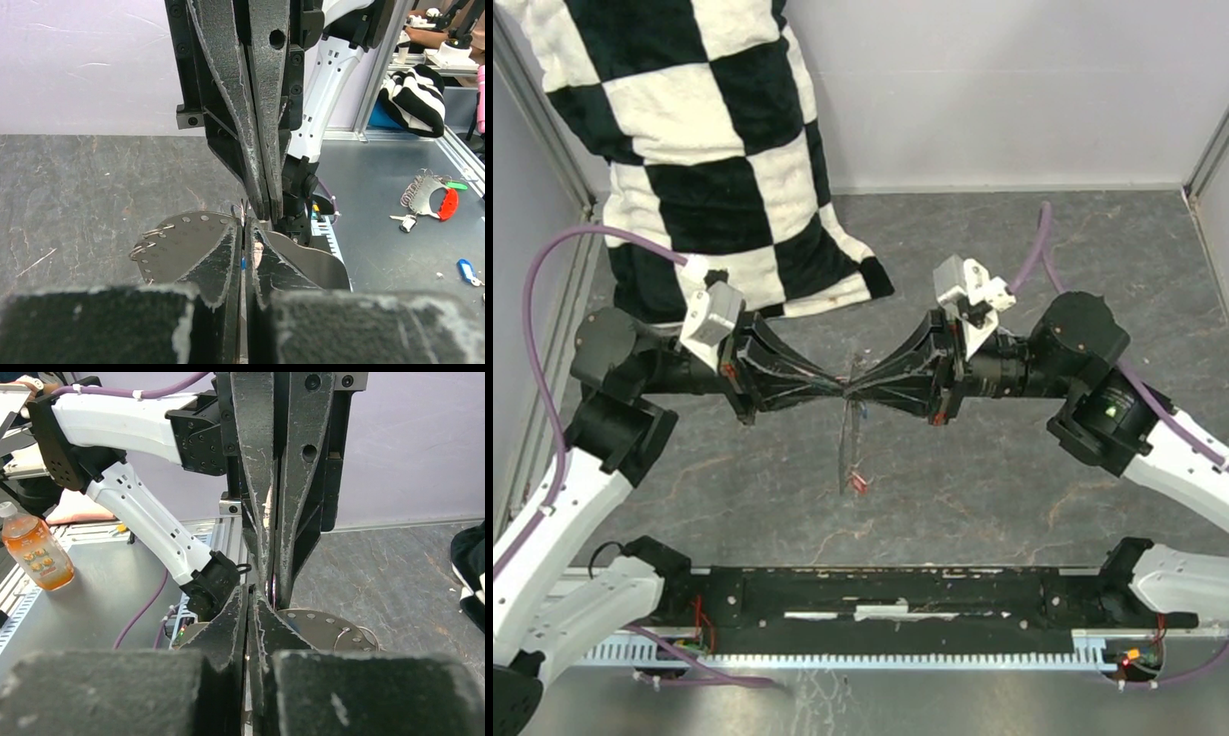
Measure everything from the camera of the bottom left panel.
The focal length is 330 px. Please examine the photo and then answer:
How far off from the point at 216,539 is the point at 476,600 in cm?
53.1

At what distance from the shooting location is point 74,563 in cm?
79.7

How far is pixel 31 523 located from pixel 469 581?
0.827 metres

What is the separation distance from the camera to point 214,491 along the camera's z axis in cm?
79.0

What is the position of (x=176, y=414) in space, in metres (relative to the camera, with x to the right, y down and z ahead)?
(-0.061, -0.129, 0.304)

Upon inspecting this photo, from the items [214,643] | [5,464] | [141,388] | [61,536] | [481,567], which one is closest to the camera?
[214,643]

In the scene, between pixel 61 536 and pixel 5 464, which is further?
pixel 5 464

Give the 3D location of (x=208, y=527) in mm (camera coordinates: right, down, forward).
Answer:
(-85, -65, 823)

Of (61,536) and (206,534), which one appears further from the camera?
(61,536)

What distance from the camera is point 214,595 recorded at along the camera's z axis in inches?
19.64

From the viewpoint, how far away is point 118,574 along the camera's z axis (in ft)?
2.434

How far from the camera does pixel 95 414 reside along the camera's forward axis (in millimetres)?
357

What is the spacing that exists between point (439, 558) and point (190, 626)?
1.634 feet

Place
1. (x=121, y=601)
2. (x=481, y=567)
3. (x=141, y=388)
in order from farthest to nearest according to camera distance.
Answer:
(x=121, y=601)
(x=141, y=388)
(x=481, y=567)

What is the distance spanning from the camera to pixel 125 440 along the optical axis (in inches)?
14.15

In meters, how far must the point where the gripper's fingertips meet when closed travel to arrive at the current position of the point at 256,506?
0.043

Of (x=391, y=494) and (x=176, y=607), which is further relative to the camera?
(x=391, y=494)

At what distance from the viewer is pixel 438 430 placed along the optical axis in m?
0.647

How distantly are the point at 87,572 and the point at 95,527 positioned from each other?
0.178 meters

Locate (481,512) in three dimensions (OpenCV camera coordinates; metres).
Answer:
(0.573, -0.099, 0.766)

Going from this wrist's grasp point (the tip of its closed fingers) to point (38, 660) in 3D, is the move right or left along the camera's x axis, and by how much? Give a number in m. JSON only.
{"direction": "left", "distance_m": 0.023}

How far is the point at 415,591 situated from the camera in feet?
1.937

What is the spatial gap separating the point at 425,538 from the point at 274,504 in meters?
0.638

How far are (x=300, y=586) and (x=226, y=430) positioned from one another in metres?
0.490

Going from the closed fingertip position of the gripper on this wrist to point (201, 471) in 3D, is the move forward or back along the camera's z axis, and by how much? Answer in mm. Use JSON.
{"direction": "forward", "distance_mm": 167}

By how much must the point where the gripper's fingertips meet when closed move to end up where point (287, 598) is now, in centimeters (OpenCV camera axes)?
(1.9, 0.4, 0.8)

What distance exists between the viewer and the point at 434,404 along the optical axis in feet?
2.015
